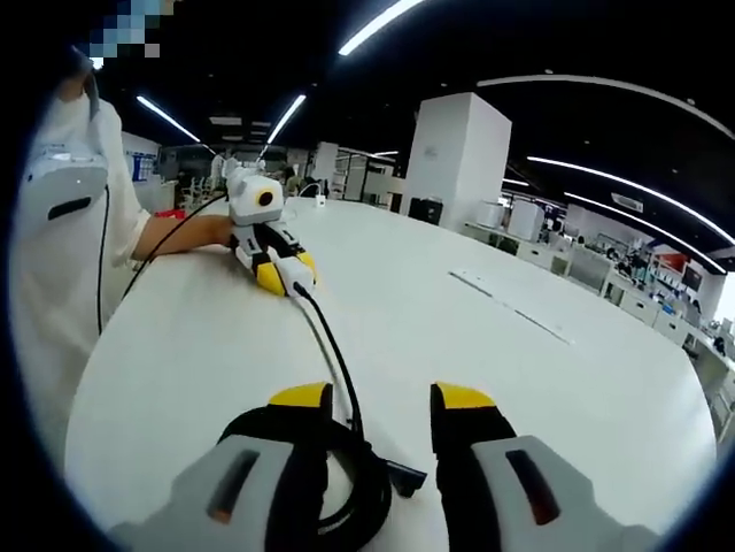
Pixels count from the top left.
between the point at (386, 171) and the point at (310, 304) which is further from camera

The point at (386, 171), I'd say.

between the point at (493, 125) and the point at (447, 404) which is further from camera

The point at (493, 125), I'd say.

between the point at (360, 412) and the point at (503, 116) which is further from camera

The point at (503, 116), I'd say.

